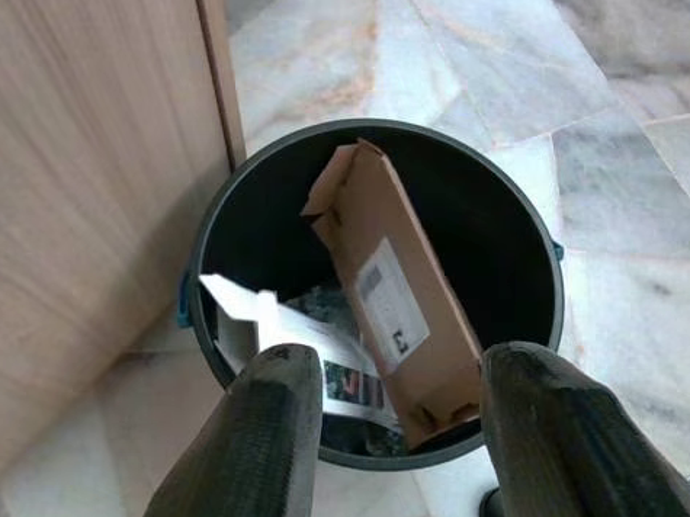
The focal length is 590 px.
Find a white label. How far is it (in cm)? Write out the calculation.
Pixel: (385, 294)
Endpoints: (370, 256), (409, 353)
Size in the image = sqrt((409 - 370)**2 + (353 - 256)**2) = 105 px
Real size ~ 9.4 cm
Distance from the camera = focal length * real size / size in the image = 590 * 9.4 / 105 = 52.8 cm
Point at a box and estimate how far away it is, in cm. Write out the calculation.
Pixel: (414, 326)
Endpoints: (334, 155), (457, 425)
Size in the image = sqrt((457 - 334)**2 + (425 - 155)**2) = 297 px
Real size ~ 25.3 cm
Distance from the camera = focal length * real size / size in the image = 590 * 25.3 / 297 = 50.3 cm
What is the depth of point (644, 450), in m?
0.064
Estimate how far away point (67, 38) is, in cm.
29.7
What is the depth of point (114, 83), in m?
0.346
